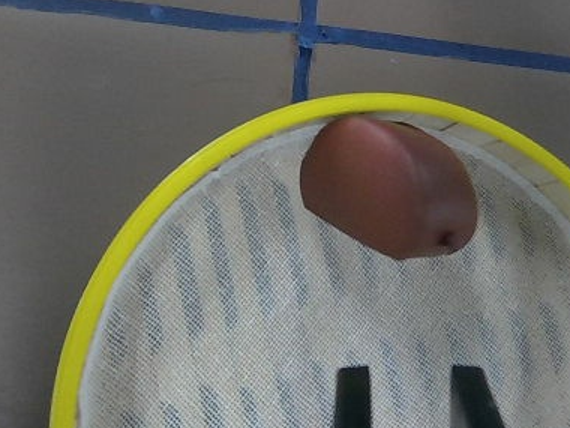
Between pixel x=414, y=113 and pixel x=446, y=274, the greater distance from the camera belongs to pixel x=446, y=274.
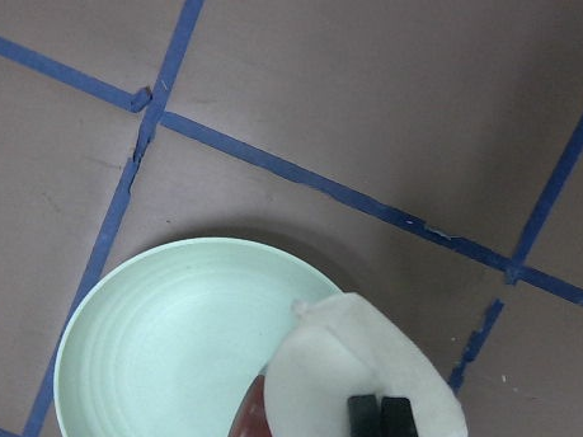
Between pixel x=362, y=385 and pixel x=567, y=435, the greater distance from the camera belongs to pixel x=567, y=435.
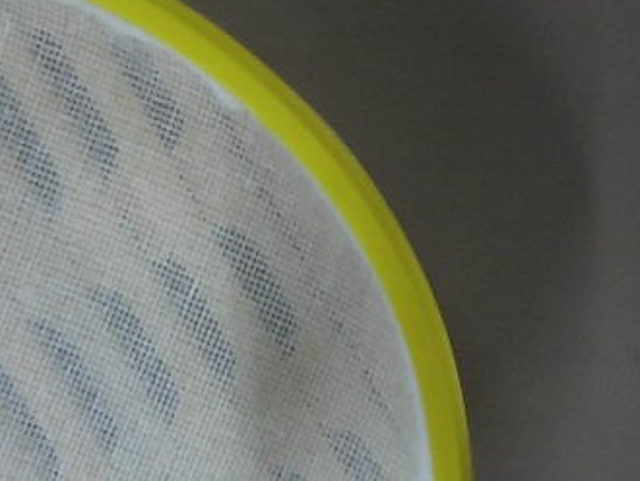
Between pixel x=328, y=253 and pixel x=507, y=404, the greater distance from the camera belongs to pixel x=507, y=404.
